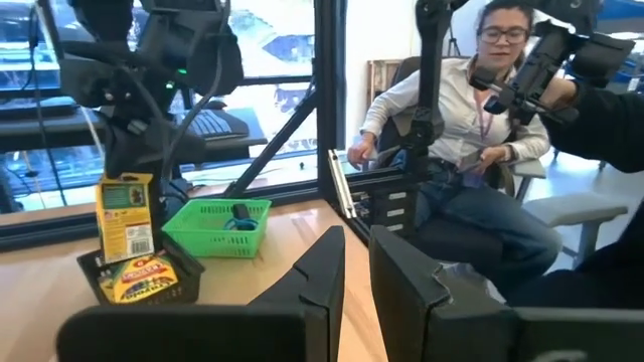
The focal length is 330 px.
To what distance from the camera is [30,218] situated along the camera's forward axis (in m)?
0.657

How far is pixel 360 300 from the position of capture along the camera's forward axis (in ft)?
1.426

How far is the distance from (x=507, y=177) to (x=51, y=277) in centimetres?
125.3

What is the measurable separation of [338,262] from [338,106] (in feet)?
2.048

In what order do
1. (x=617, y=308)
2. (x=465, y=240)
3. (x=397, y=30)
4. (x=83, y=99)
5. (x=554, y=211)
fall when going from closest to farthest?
(x=83, y=99) → (x=617, y=308) → (x=554, y=211) → (x=465, y=240) → (x=397, y=30)

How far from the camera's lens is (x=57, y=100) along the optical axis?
0.894 meters

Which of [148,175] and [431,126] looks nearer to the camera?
[148,175]

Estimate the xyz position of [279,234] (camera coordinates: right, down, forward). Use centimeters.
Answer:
(-8.3, 9.2, 59.2)

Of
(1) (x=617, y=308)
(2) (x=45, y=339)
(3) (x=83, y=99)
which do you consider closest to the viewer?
(3) (x=83, y=99)

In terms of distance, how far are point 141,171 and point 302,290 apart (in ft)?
1.401

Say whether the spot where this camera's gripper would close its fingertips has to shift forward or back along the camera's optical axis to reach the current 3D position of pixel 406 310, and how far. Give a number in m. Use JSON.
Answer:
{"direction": "back", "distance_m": 0.039}

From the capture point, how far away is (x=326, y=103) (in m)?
0.664

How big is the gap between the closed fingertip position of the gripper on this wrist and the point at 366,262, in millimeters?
419

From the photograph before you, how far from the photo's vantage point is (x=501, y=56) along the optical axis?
1.006m

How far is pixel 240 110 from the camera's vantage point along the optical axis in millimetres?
1274

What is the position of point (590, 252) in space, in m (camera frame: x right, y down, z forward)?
(0.659, 0.171, 0.801)

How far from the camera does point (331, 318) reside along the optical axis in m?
0.060

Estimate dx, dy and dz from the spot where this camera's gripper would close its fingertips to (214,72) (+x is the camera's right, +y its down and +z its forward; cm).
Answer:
(-12.3, -13.3, 22.2)

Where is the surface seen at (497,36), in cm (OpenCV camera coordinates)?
(52.2, -44.7, 97.8)

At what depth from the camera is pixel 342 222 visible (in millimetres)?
635

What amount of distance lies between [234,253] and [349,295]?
0.647ft

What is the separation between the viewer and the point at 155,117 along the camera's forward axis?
355 millimetres

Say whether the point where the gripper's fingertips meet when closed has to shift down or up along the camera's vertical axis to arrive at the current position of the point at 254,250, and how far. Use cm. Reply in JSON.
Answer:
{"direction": "down", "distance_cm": 8.7}

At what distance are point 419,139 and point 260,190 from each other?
38.3 cm

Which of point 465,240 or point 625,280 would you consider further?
point 465,240

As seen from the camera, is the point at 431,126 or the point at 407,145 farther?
the point at 407,145

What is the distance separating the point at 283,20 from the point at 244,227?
3.237m
